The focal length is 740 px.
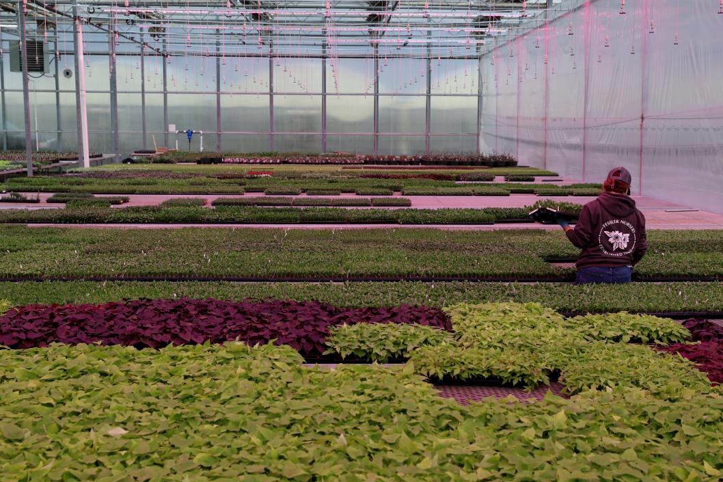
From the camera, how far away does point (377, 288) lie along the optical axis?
29.3 feet

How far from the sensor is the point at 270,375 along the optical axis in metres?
5.31

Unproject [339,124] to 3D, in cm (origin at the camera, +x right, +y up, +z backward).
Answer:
(-137, 739, -4690)

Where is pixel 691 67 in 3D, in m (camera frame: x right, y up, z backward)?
(9.42, 4.96, -20.79)

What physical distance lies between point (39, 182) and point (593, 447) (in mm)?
22543

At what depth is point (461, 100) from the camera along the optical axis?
47821 millimetres

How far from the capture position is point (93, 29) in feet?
146

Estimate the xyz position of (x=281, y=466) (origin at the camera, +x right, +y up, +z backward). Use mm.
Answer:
(-407, -1146, -3786)

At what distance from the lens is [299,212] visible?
1650cm

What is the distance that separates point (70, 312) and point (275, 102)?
1576 inches

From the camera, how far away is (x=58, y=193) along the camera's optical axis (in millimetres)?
20895

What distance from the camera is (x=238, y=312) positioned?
292 inches

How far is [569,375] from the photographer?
18.9 feet

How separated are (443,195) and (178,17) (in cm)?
2923

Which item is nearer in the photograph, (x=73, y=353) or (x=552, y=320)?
(x=73, y=353)

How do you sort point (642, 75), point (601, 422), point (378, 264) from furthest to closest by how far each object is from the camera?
point (642, 75), point (378, 264), point (601, 422)

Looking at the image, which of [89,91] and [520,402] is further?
[89,91]

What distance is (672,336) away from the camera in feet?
23.2

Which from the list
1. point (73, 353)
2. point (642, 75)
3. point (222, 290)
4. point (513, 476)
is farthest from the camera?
point (642, 75)

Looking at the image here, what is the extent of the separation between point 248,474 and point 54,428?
1.35 meters

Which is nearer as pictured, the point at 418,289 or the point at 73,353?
the point at 73,353

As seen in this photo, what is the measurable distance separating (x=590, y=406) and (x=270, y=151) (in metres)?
40.1

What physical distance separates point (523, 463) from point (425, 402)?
1.04m
